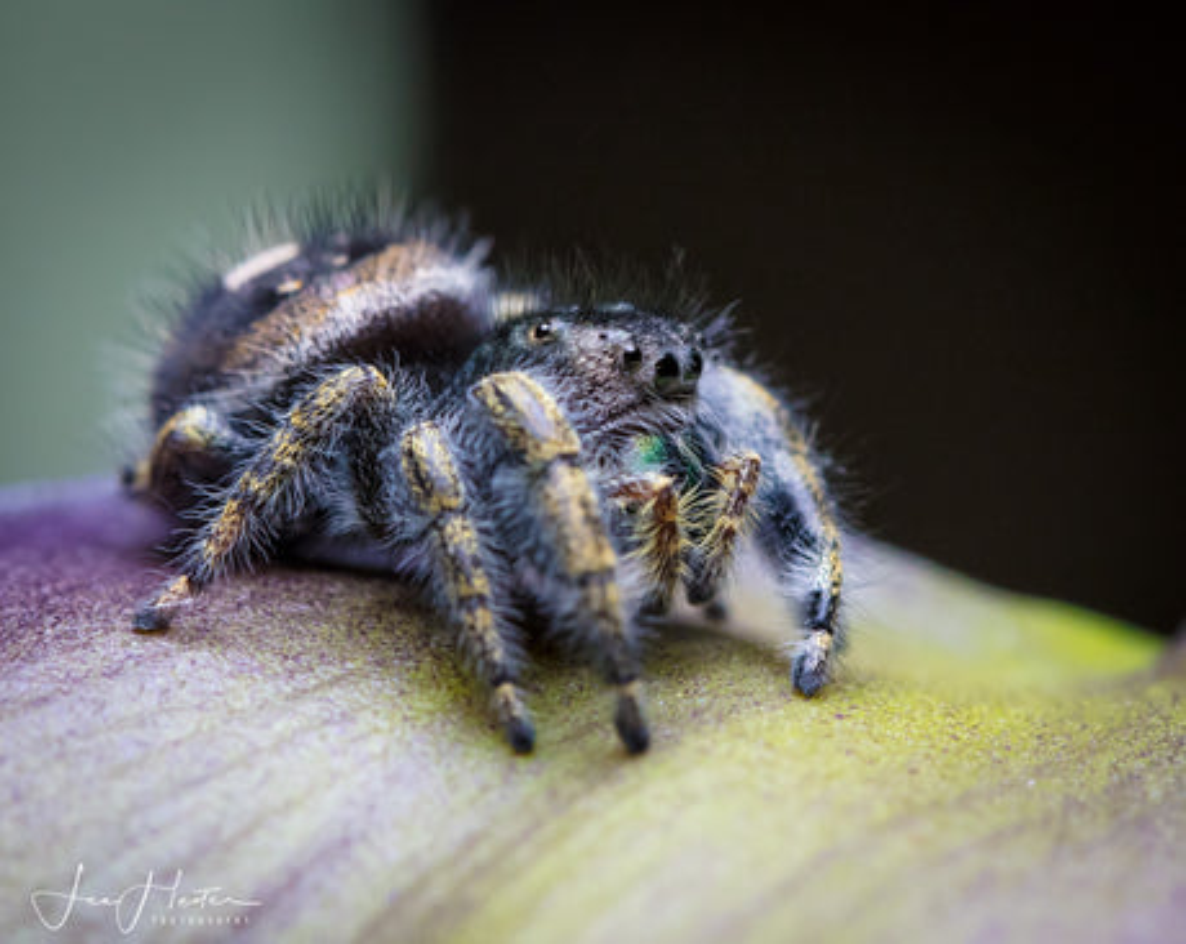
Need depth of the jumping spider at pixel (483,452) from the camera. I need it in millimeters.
approx. 31 mm
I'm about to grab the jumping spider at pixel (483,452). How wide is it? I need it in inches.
approx. 0.3 in
